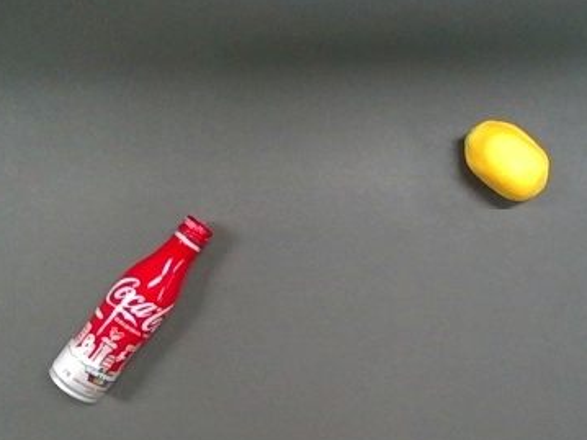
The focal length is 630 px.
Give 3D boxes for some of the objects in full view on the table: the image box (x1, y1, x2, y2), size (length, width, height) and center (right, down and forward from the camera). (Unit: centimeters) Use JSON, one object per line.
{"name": "yellow lemon", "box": [464, 119, 549, 201], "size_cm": [7.8, 5.3, 4.3], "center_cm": [19.0, -5.2, 57.9]}
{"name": "red coca-cola bottle", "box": [49, 216, 213, 404], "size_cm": [19.5, 5.2, 3.7], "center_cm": [-14.3, 8.0, 57.1]}

